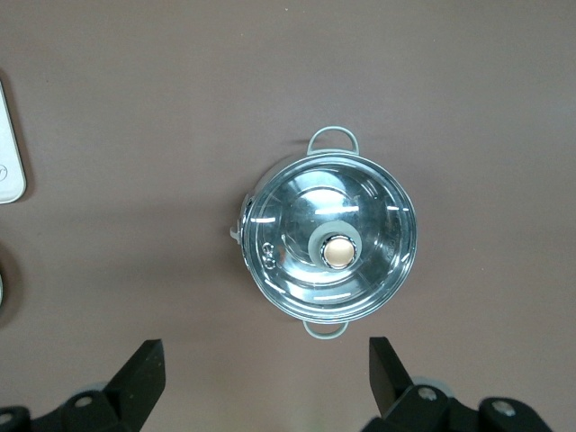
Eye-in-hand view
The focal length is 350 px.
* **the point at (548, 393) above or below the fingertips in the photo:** below
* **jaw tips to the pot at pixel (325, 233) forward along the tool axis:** 28.4 centimetres
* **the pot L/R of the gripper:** right
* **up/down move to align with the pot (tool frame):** 0.6 centimetres up
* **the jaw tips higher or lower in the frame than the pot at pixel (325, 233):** lower
